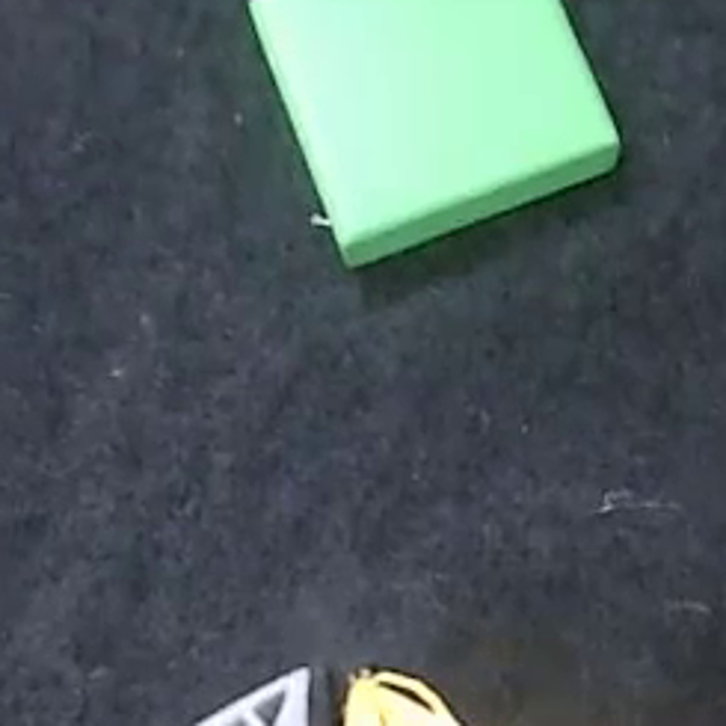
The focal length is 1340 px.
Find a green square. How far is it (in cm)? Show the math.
Location: (437, 87)
Endpoints: (298, 133), (569, 30)
Size in pixels = √((569 - 298)² + (133 - 30)²) = 290 px
True size ≈ 3.4 cm
Distance from the camera = focal length × true size / size in pixels = 1340 × 3.4 / 290 = 15.7 cm
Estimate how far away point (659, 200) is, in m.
0.161
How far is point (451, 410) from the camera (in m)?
0.158
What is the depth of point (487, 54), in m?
0.158
